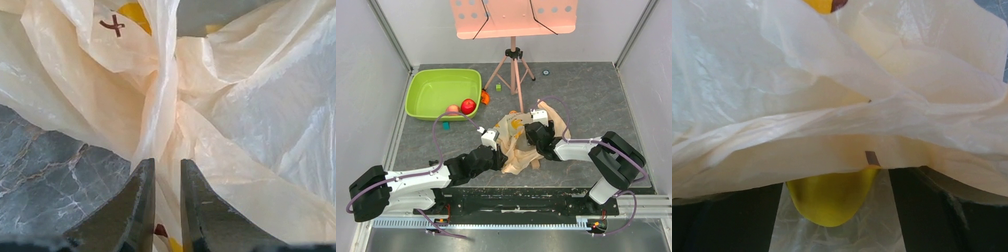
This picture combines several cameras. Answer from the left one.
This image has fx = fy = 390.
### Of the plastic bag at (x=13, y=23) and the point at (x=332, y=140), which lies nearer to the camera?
plastic bag at (x=13, y=23)

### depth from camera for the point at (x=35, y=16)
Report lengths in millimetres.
177

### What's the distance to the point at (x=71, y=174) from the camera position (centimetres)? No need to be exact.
21

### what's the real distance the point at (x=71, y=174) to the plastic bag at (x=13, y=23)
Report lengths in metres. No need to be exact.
0.08

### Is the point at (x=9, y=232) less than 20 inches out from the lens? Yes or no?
Yes

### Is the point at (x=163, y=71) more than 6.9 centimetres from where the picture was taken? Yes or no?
Yes

